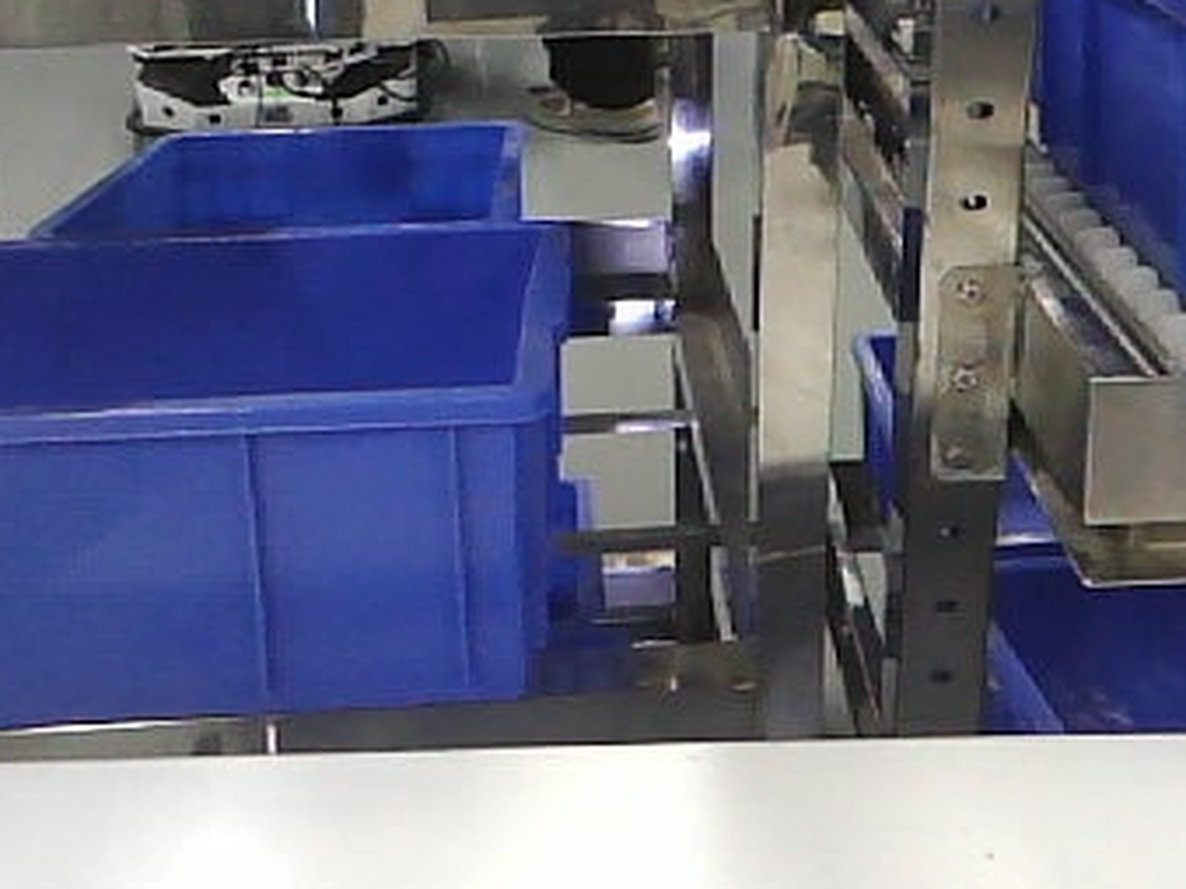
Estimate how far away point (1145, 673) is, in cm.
139.4
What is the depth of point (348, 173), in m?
1.57
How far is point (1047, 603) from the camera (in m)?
1.39
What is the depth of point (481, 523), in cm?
86.9
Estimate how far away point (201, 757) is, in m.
0.78
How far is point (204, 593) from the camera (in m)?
0.87
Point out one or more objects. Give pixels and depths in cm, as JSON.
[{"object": "large blue plastic bin", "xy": [127, 474], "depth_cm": 85.0}, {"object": "stainless steel shelf rack", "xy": [1152, 463], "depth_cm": 76.0}]
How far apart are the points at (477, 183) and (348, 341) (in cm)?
43.8
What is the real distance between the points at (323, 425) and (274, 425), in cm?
2.3
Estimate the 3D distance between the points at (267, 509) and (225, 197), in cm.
78.4
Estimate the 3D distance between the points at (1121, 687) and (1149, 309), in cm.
58.9
